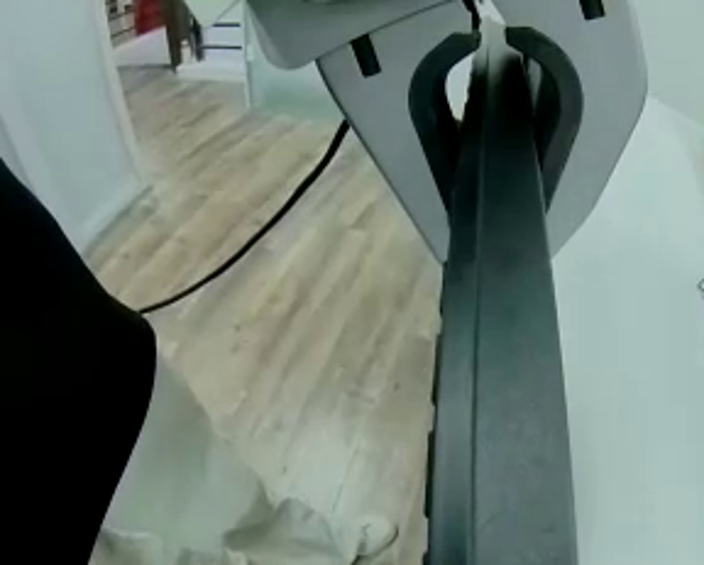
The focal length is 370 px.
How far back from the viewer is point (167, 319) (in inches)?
55.33

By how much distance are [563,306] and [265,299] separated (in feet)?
3.941

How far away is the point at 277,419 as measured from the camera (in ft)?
3.625

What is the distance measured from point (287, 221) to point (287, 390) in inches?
32.49

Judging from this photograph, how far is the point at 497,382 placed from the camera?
0.233ft

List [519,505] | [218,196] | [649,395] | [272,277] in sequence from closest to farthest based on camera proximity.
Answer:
[519,505]
[649,395]
[272,277]
[218,196]

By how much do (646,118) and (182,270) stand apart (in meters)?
1.731

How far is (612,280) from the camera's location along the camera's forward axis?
1.316 feet

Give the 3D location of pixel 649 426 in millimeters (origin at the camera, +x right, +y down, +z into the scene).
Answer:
(281, 128, 257)

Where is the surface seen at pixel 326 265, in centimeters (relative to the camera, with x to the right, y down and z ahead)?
(-9.9, -6.6, 154.5)

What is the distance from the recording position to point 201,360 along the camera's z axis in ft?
4.172

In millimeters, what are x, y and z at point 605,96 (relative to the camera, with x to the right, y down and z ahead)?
(71, -64, 98)

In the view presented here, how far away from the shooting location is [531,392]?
67 mm

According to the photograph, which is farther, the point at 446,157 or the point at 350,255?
the point at 350,255

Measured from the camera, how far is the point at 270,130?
2.377 m

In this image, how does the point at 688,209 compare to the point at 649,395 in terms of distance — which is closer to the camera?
the point at 649,395

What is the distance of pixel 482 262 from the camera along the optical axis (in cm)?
9.4

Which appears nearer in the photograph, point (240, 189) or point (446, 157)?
point (446, 157)

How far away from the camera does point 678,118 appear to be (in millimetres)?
1050

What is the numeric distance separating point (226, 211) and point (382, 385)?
3.730 ft

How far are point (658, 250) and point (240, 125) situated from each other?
2.456 m

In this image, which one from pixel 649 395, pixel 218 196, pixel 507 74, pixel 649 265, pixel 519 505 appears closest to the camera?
pixel 519 505

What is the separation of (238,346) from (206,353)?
10.9 cm
